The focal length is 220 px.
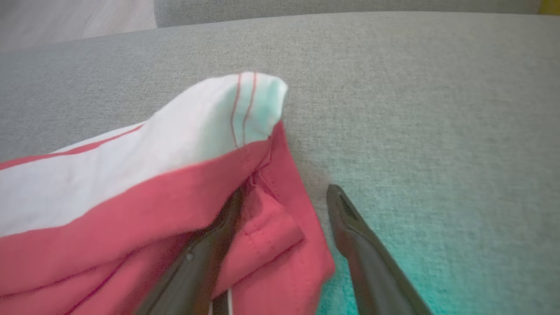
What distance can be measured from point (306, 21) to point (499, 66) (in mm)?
119

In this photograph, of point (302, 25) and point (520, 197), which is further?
point (302, 25)

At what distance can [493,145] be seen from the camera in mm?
92

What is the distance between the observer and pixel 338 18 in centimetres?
14.5

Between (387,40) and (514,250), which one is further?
(387,40)

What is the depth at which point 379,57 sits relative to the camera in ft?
0.412

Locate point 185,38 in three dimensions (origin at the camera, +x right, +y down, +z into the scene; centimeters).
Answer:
(-7.2, -10.4, 16.1)

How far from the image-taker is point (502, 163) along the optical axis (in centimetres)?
8.8

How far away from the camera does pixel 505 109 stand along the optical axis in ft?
0.328

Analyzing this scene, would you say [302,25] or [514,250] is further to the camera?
[302,25]

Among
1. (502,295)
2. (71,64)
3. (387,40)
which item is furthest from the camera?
(71,64)

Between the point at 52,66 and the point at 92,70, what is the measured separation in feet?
0.188

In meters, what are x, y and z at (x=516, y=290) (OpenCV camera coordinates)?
(0.086, 0.042, 0.073)

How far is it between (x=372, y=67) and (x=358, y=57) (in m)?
0.012

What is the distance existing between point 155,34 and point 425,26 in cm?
20.0

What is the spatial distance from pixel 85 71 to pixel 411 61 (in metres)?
0.230

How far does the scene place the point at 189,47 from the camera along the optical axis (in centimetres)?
15.4

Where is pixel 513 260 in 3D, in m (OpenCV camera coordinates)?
(0.087, 0.032, 0.076)

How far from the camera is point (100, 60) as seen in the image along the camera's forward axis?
16.5 centimetres

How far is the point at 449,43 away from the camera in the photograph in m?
0.125

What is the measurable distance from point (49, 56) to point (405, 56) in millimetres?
295

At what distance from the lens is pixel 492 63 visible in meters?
0.115

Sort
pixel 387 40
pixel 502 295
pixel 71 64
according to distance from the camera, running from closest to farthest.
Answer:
1. pixel 502 295
2. pixel 387 40
3. pixel 71 64
